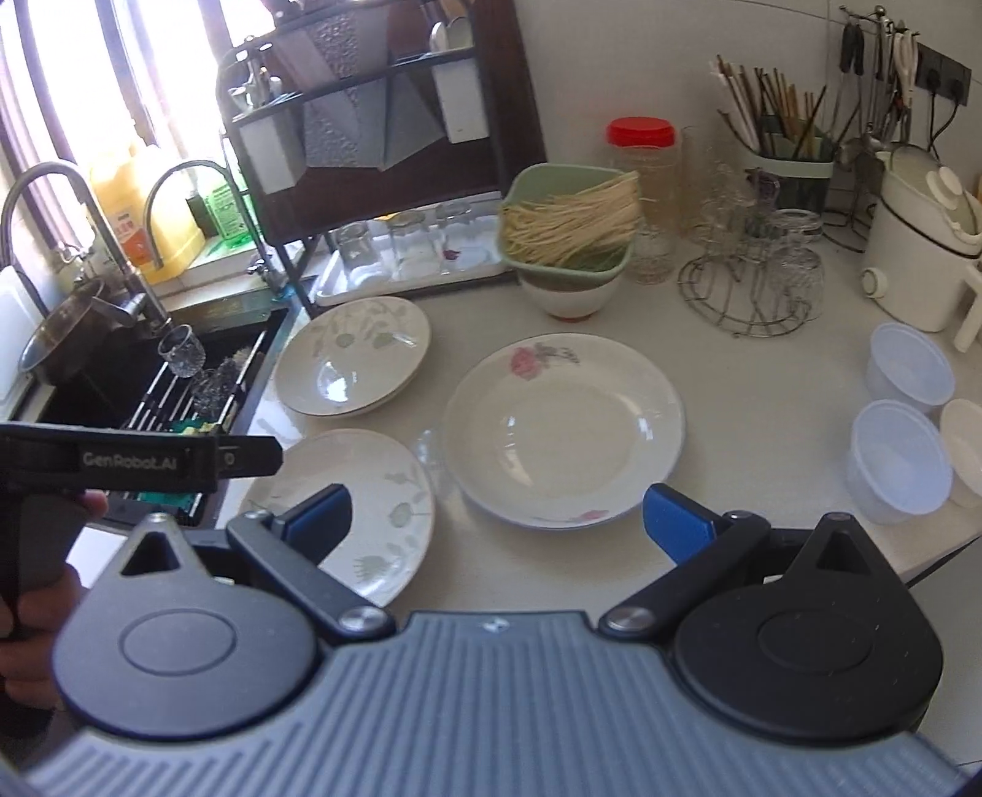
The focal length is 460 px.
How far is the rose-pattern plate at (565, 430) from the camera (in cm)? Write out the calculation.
Physical size ≈ 20.4 cm
Edge pixels: (439, 431), (685, 431)
Size in pixels = 685 − 439 = 246 px
Distance from the camera = focal length × physical size / size in pixels = 460 × 20.4 / 246 = 38.1 cm
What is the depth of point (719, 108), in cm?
51.8
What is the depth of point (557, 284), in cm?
43.6
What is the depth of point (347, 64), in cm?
36.3
